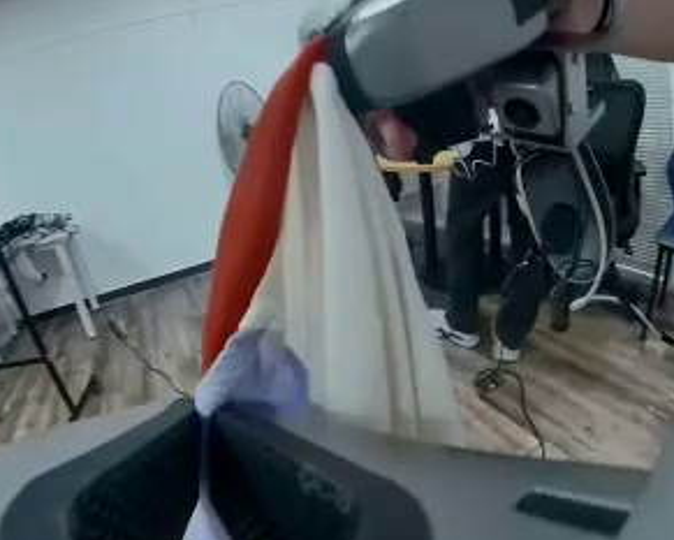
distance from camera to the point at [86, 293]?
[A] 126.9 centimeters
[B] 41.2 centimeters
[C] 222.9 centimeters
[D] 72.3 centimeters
C
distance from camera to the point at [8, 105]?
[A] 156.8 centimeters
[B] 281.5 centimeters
A
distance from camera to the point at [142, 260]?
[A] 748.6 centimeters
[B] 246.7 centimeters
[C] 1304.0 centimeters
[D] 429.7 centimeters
B
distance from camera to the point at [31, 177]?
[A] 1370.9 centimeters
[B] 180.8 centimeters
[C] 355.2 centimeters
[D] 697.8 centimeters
B
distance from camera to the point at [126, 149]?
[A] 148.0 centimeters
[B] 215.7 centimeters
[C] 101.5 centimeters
B
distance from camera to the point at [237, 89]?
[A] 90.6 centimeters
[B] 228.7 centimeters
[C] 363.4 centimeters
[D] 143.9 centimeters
B
